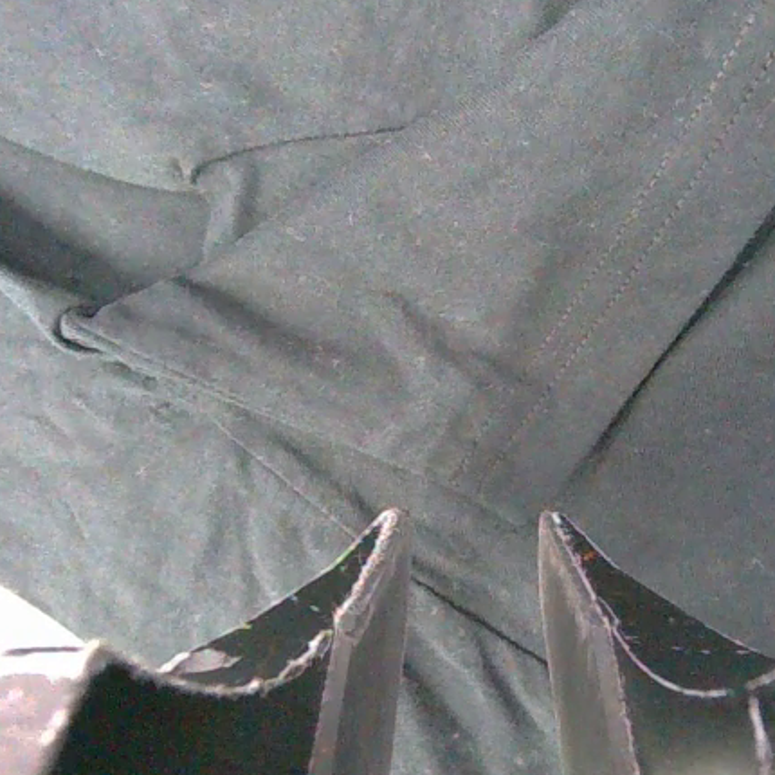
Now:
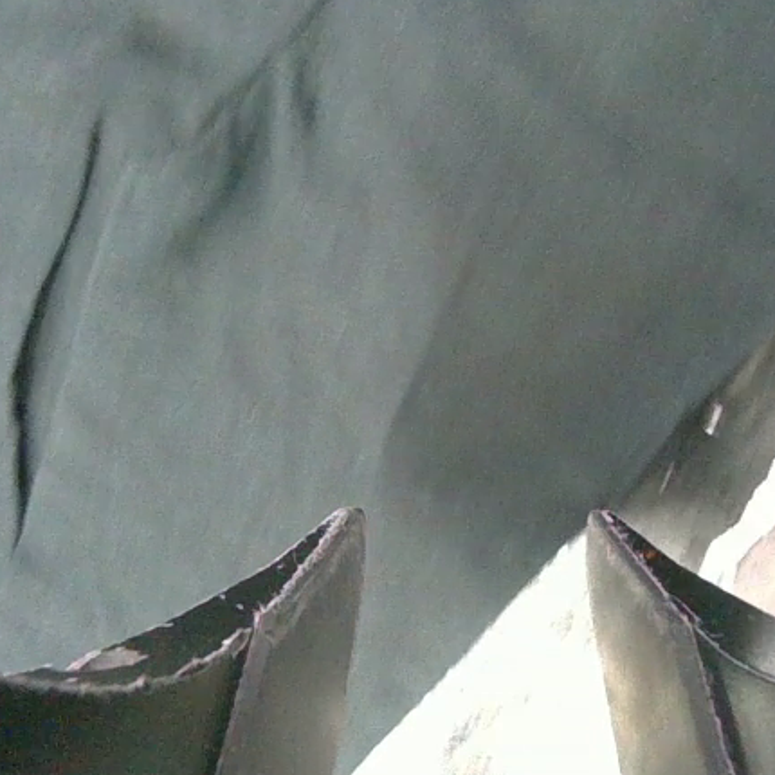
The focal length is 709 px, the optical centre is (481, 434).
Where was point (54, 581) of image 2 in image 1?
out of view
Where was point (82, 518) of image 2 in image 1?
out of view
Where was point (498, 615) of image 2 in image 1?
hidden
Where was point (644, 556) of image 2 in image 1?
on the gripper
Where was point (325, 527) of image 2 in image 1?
on the gripper
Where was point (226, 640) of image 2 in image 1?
on the gripper
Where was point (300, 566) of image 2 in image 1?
on the gripper
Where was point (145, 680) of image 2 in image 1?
on the gripper
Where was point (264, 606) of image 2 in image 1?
on the gripper
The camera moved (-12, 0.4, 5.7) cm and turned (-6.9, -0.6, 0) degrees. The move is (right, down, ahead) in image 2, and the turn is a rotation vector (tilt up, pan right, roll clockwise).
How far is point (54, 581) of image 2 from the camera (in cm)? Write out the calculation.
Same point in image 1: out of view, so can't triangulate
Depth ≈ 20.4 cm
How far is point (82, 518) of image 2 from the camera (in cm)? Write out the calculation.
Same point in image 1: out of view, so can't triangulate
Depth ≈ 19.5 cm
